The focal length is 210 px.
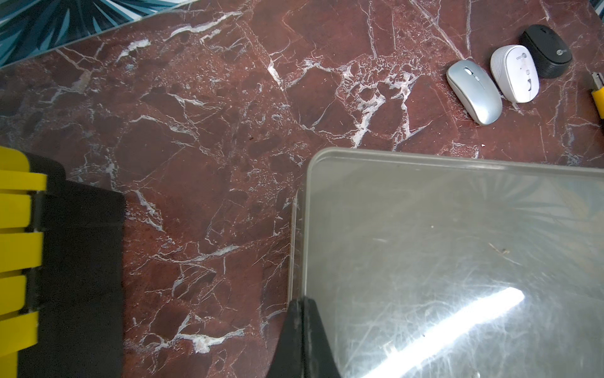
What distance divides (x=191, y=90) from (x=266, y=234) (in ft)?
0.781

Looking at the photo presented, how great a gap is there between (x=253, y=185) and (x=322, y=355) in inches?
10.53

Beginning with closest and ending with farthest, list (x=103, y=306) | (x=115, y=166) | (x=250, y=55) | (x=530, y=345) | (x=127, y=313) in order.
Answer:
(x=530, y=345) < (x=103, y=306) < (x=127, y=313) < (x=115, y=166) < (x=250, y=55)

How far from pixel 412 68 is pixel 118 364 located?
0.584m

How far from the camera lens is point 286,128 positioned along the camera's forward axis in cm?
33.2

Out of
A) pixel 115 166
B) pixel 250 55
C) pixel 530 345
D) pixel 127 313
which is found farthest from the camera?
pixel 250 55

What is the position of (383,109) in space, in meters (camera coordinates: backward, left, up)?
(-0.350, -0.136, 0.121)

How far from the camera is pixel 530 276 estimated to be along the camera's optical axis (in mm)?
129

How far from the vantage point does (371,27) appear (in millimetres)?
370

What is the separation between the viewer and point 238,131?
1.064ft

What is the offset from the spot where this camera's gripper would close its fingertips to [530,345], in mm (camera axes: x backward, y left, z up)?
(-26, -131, -34)

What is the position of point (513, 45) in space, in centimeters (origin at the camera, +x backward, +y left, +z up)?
(-39.2, -39.3, 24.7)

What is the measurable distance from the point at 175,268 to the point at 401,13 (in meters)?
0.539

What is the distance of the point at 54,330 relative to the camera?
0.183m

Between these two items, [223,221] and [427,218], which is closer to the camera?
[427,218]

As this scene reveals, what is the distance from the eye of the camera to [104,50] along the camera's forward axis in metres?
0.326

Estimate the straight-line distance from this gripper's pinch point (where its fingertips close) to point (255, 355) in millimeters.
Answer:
254

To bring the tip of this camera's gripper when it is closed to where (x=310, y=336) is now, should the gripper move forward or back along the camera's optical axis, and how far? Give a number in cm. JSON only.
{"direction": "back", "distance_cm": 2.4}

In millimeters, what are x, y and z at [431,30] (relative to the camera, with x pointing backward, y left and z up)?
(-380, -234, 264)

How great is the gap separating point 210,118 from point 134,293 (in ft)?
0.820

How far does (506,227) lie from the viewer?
0.137 m

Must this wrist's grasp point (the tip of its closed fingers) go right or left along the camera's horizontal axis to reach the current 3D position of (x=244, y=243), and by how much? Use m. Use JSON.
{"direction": "left", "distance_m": 0.081}

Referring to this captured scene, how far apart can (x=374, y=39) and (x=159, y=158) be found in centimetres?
39.3

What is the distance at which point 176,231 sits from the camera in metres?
0.297

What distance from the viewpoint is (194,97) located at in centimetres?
32.6

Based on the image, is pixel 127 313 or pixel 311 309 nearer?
pixel 311 309

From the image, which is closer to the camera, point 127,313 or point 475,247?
point 475,247
